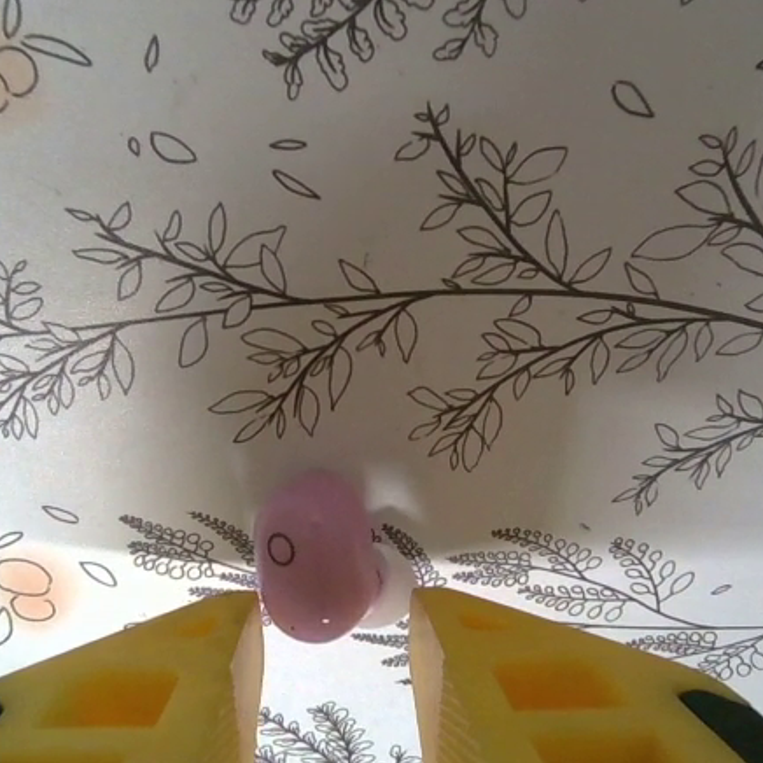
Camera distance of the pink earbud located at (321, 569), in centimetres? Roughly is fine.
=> 9 cm
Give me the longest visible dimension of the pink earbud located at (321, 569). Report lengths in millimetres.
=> 23 mm
